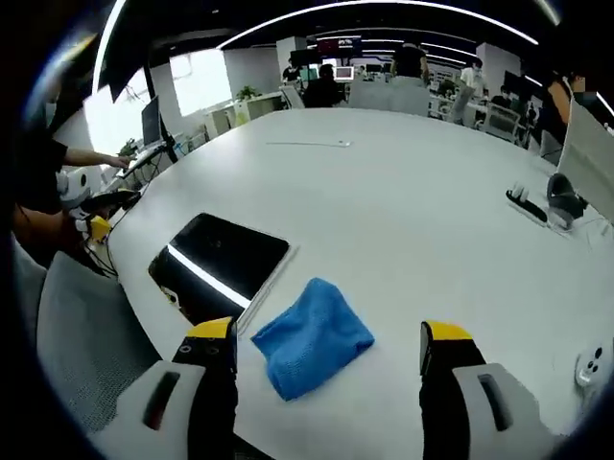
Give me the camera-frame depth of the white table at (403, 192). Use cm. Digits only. 32.9
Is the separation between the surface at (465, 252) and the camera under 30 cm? yes
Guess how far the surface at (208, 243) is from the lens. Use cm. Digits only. 28.4
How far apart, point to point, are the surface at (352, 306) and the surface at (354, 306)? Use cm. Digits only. 0.2
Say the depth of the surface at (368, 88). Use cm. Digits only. 92.5
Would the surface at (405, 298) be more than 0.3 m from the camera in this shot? no
